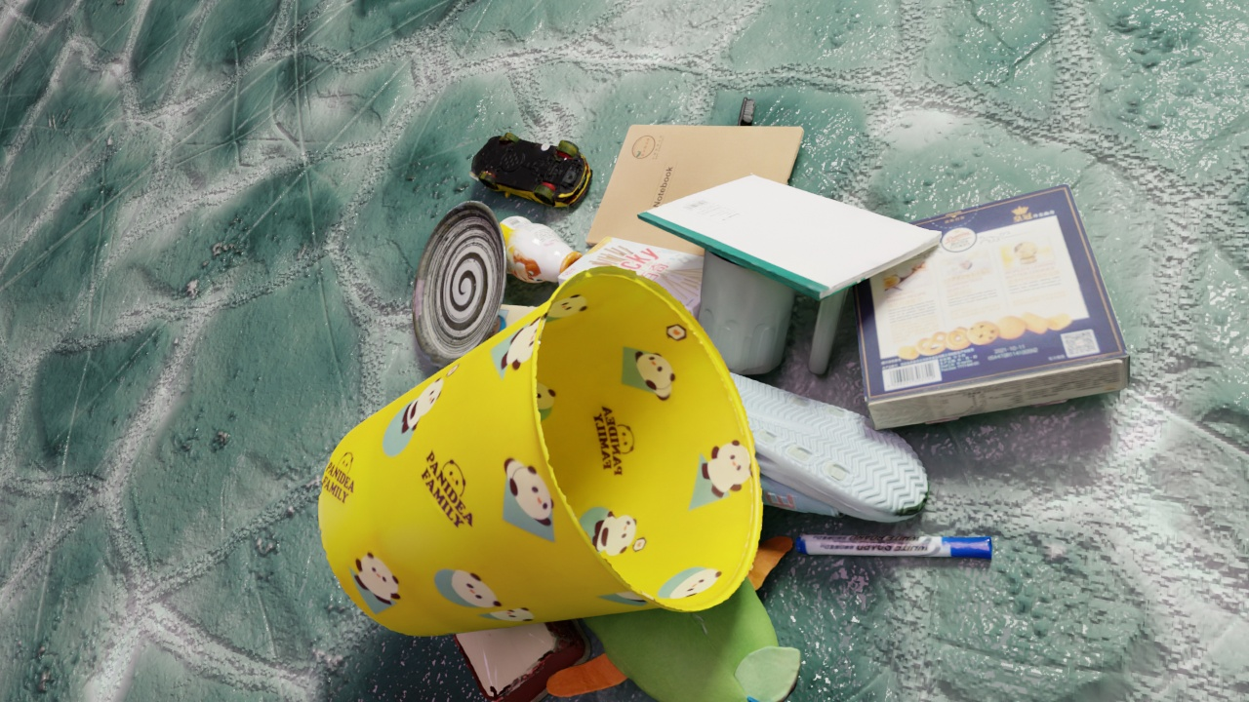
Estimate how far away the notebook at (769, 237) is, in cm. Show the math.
Edges: (638, 214), (939, 237)
Actual size ≈ 25.4 cm
Apparent size = √((939 - 638)² + (237 - 214)²) = 302 px
Focal length ≈ 900 px
Depth = focal length × actual size / apparent size = 900 × 25.4 / 302 = 75.7 cm
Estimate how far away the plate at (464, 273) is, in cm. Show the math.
Edges: (470, 200), (450, 363)
Actual size ≈ 17.2 cm
Apparent size = √((470 - 450)² + (363 - 200)²) = 164 px
Depth = focal length × actual size / apparent size = 900 × 17.2 / 164 = 94.4 cm
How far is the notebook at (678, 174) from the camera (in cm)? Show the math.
Edges: (587, 242), (803, 129)
Actual size ≈ 24.8 cm
Apparent size = √((803 - 587)² + (242 - 129)²) = 244 px
Depth = focal length × actual size / apparent size = 900 × 24.8 / 244 = 91.5 cm
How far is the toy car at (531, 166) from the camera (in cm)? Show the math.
Edges: (471, 160), (591, 181)
Actual size ≈ 13.7 cm
Apparent size = √((591 - 471)² + (181 - 160)²) = 122 px
Depth = focal length × actual size / apparent size = 900 × 13.7 / 122 = 101.1 cm
